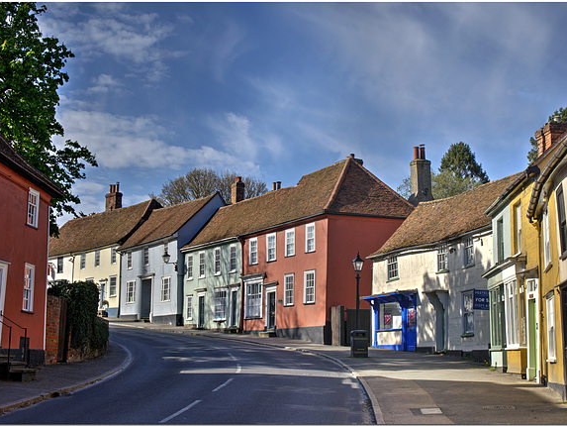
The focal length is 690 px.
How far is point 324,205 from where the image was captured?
39.7 metres

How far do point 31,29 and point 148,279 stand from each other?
30.4m

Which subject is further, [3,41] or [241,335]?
[241,335]

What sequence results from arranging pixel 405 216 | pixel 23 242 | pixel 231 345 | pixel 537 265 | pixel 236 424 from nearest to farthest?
1. pixel 236 424
2. pixel 537 265
3. pixel 23 242
4. pixel 231 345
5. pixel 405 216

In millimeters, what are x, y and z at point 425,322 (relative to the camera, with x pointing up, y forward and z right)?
(-5054, 31728, 6541)

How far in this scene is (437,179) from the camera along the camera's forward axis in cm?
7052

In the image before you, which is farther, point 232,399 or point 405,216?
point 405,216

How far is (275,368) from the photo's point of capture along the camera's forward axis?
23.0m

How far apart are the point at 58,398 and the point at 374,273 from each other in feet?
75.4

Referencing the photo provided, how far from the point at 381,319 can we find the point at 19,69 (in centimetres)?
2107

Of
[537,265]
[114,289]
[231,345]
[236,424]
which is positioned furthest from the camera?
[114,289]

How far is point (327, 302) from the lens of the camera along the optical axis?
37.8 metres

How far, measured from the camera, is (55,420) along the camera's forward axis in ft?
41.5

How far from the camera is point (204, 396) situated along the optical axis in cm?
1602

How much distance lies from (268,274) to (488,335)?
18.9m

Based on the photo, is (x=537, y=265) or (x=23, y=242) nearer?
(x=537, y=265)

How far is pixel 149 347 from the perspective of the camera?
31.5 meters

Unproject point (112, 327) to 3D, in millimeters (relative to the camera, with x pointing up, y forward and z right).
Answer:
(-7606, 45907, -11391)

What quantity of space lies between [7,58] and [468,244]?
19778 millimetres

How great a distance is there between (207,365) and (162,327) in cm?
2522

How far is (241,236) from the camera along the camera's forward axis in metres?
45.6

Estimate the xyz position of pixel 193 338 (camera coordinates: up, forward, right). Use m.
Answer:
(-6.92, 38.09, -4.98)

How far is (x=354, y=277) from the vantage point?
38.8m
